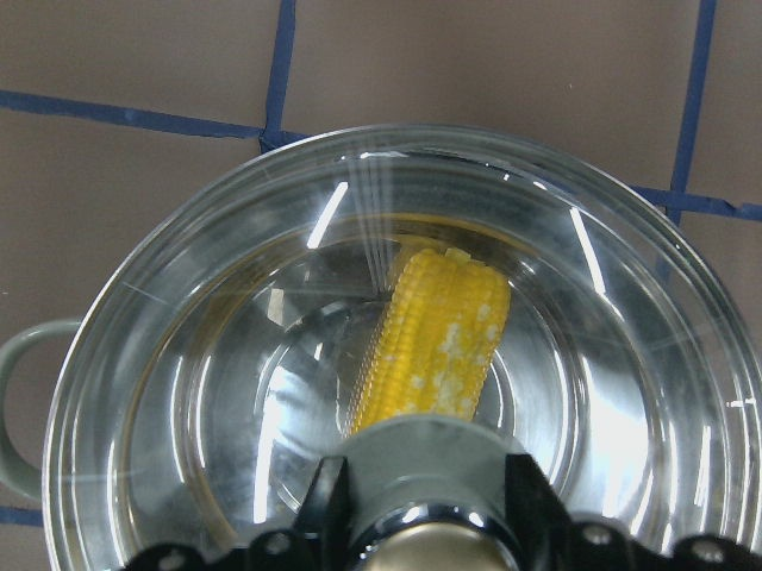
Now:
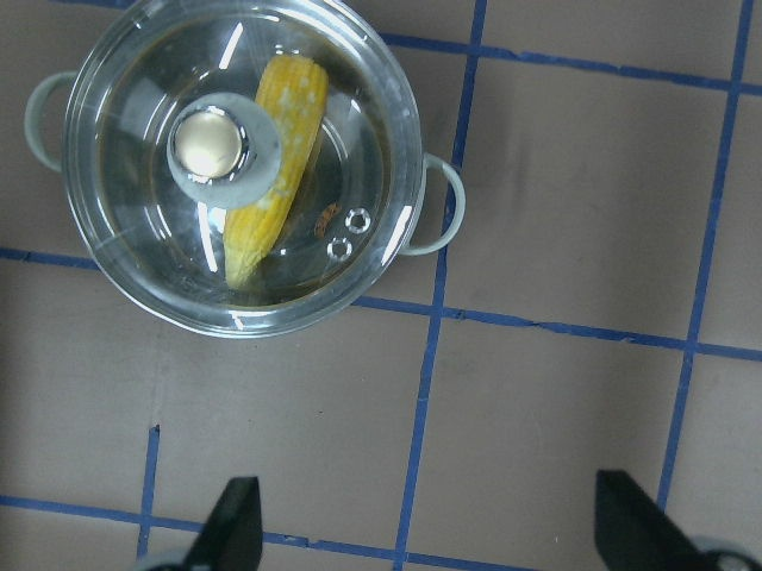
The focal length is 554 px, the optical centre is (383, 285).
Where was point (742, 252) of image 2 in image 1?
out of view
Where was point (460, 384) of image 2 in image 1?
out of view
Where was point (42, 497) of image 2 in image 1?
out of view
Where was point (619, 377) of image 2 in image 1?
out of view
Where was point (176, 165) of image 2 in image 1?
out of view
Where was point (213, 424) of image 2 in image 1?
out of view
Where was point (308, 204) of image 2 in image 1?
hidden
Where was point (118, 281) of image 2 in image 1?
out of view
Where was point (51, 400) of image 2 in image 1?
out of view
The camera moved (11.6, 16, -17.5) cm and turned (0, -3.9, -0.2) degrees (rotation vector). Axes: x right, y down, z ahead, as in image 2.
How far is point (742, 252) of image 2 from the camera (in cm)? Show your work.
In image 1: out of view, so can't triangulate
Depth ≈ 50.2 cm
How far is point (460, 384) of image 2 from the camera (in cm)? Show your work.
In image 1: out of view, so can't triangulate
Depth ≈ 51.4 cm
